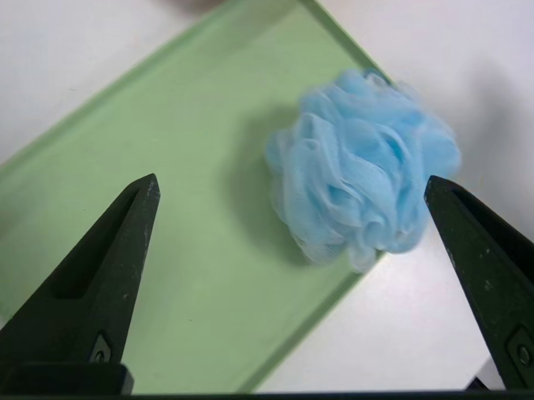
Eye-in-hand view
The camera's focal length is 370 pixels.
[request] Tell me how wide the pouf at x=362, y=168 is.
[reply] 118 mm.
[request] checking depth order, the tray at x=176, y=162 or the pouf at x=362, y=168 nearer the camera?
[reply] The pouf.
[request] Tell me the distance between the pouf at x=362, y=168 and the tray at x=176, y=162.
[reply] 166 mm.
